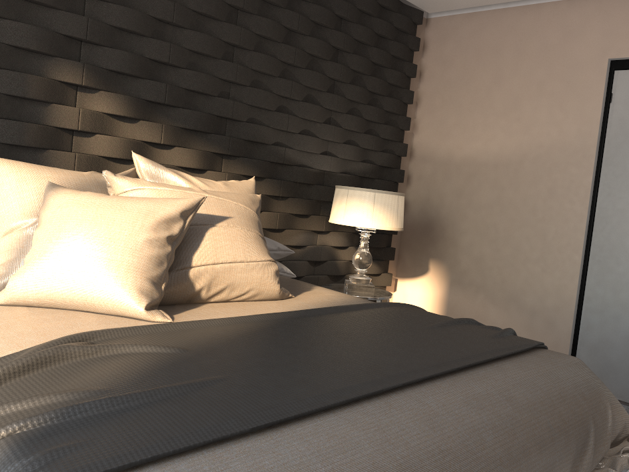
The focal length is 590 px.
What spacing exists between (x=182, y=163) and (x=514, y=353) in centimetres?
199

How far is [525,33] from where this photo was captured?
12.7ft

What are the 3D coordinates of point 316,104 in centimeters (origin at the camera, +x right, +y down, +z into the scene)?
(2, -84, 375)

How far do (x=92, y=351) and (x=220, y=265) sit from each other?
732 mm

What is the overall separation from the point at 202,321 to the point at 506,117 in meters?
2.99

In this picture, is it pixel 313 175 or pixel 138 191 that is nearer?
pixel 138 191

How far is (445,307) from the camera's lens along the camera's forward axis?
430 centimetres

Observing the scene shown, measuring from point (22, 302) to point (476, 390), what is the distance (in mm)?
1315

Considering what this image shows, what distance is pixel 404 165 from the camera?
4.54 m

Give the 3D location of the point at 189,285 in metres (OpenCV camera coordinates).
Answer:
(-0.41, 0.16, 2.02)

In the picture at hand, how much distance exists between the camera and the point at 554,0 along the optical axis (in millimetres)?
3729

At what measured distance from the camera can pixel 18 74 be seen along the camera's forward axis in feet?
8.40

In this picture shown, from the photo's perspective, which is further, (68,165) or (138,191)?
(68,165)

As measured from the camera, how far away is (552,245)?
3692mm

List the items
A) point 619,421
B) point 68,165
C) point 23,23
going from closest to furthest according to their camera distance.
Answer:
point 619,421 → point 23,23 → point 68,165

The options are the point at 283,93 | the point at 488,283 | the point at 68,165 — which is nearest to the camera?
the point at 68,165

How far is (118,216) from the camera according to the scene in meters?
1.87

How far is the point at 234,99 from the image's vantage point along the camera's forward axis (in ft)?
10.9

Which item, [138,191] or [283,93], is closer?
[138,191]

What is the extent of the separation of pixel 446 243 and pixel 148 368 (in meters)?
3.27

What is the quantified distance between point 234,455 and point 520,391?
901 mm

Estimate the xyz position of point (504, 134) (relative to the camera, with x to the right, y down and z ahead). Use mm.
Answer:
(1329, -712, 3973)

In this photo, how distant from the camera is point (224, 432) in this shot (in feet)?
3.56
